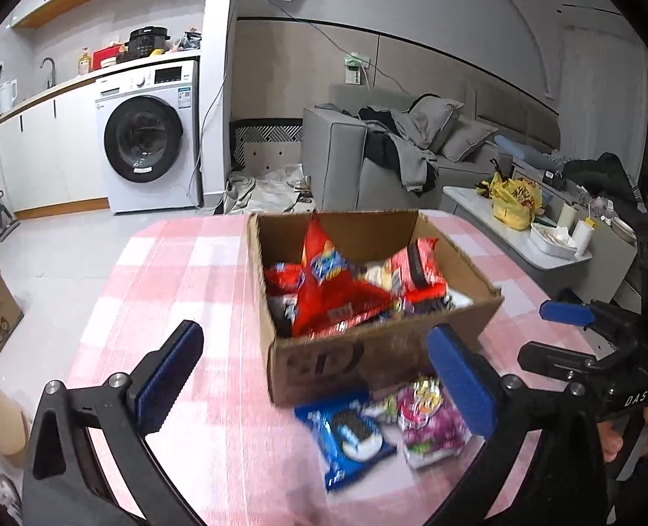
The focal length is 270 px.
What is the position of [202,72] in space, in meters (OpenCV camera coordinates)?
(-0.890, -1.394, 1.472)

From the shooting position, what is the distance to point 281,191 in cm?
239.1

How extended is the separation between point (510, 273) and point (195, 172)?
2.11 m

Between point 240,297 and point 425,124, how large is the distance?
2437 millimetres

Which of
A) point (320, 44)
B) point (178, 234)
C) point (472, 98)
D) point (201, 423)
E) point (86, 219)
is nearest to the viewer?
point (201, 423)

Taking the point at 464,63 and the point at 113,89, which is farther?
the point at 464,63

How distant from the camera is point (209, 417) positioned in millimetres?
264

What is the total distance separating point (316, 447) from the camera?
0.26 metres

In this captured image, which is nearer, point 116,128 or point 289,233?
point 289,233

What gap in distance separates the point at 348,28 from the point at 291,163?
1712 millimetres

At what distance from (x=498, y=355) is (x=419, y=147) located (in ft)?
7.05

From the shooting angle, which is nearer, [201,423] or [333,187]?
[201,423]

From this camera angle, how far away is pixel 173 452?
21.5cm

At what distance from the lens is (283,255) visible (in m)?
0.41

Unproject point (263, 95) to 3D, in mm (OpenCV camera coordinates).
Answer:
(-618, -1743, 2374)

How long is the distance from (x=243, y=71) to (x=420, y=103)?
6.162ft

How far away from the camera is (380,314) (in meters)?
0.27

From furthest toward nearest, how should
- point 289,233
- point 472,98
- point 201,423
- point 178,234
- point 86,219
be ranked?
point 472,98, point 86,219, point 178,234, point 289,233, point 201,423

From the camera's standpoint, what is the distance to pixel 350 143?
1.80 m

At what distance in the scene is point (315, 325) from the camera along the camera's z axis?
0.27m

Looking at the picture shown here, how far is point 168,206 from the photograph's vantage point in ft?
6.39

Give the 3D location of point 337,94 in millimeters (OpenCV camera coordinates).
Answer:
(155, -1730, 2392)

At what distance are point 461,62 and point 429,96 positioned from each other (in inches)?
42.33
